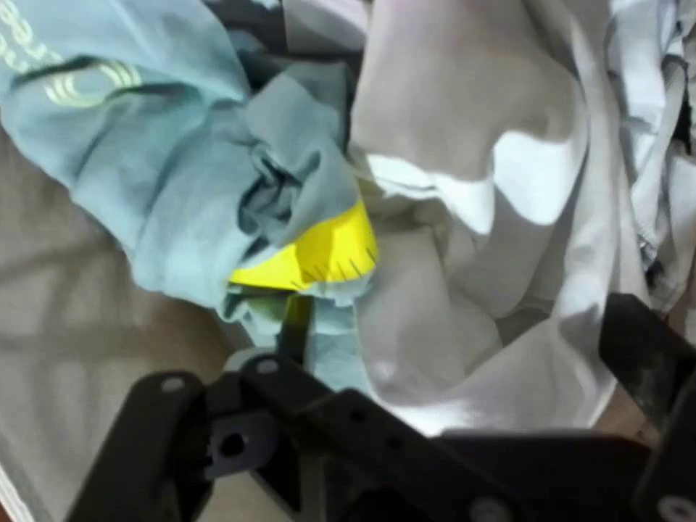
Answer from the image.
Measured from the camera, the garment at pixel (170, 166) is 170 millimeters away.
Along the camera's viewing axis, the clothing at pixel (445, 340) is 158 millimeters out.
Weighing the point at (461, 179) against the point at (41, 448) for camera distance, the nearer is the point at (461, 179).
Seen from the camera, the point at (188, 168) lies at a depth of 164 millimeters.
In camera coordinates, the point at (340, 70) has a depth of 163 millimeters.
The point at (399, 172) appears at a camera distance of 152 millimeters.
